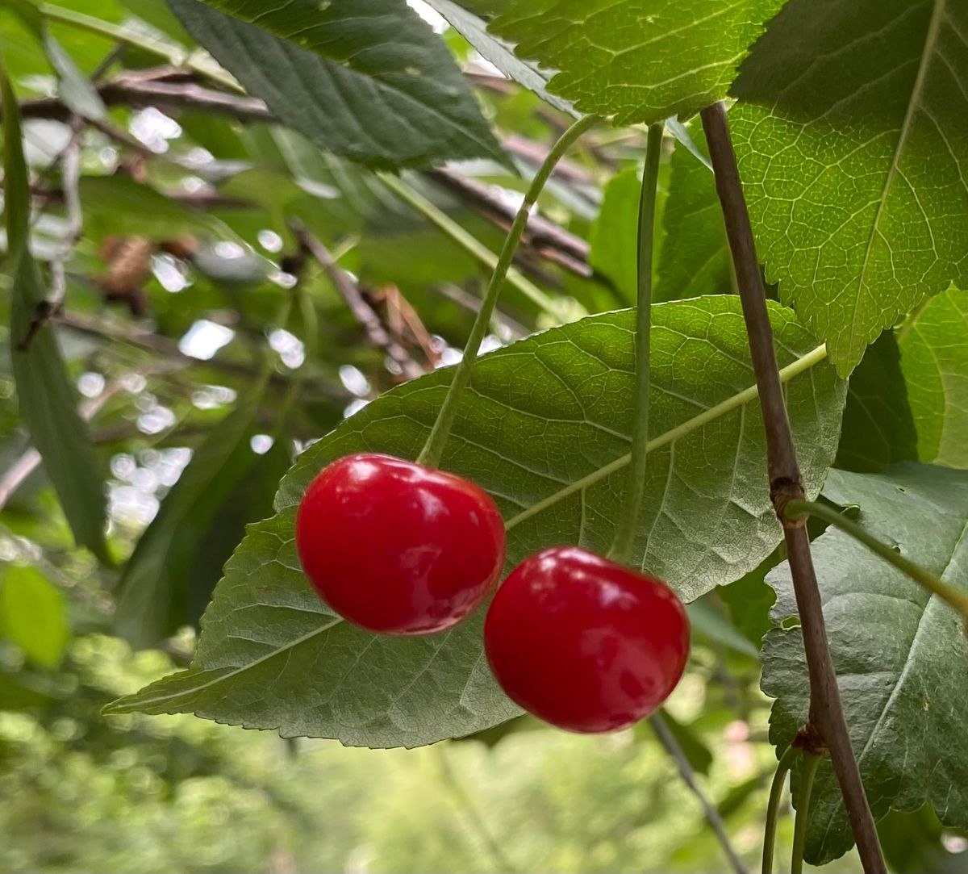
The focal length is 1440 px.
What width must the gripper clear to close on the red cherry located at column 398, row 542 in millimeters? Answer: Around 20 millimetres.
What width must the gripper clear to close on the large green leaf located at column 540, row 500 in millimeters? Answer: Around 39 millimetres.
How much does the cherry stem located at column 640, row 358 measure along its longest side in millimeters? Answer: Around 41 millimetres.
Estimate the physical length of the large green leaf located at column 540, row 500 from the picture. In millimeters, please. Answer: Around 89 millimetres.
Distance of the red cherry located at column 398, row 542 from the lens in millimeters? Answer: Around 133 millimetres.
